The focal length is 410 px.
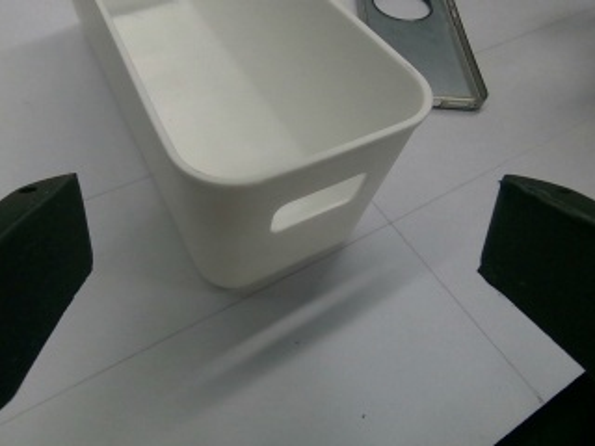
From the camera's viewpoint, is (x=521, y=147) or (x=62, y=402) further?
(x=521, y=147)

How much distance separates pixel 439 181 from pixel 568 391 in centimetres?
12.4

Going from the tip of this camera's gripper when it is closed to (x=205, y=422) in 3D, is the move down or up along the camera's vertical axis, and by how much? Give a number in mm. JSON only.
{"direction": "down", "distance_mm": 88}

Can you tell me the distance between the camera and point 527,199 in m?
0.08

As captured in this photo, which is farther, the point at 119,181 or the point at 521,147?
the point at 521,147

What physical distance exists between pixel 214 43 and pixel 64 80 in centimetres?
11.0

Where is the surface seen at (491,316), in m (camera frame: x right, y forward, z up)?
(0.096, 0.210, -0.047)

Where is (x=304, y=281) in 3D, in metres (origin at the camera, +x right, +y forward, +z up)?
(0.003, 0.206, -0.030)

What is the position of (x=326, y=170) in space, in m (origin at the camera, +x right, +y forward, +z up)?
(0.009, 0.132, 0.017)

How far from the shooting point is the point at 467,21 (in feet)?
1.18

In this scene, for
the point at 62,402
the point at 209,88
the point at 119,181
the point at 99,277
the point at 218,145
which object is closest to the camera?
the point at 62,402

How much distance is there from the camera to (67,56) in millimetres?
276

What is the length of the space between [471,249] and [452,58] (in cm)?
17.3

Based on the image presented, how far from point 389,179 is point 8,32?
0.30 meters

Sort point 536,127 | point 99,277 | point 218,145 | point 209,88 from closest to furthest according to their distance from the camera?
point 99,277 → point 218,145 → point 209,88 → point 536,127

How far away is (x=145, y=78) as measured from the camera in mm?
271

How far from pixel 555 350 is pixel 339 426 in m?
0.11

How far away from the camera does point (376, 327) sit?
7.80 inches

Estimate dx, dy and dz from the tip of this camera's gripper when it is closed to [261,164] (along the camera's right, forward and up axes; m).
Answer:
(-0.017, 0.135, 0.031)

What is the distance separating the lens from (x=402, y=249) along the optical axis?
225mm

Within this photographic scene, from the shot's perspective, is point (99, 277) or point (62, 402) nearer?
point (62, 402)

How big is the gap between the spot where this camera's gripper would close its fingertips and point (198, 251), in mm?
74

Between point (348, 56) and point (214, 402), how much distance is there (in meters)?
0.16

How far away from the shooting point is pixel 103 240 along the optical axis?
20.3 centimetres

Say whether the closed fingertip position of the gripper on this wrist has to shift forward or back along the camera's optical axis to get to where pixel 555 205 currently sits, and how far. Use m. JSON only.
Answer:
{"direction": "back", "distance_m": 0.030}

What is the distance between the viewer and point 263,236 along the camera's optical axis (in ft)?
0.50

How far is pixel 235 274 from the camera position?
175 millimetres
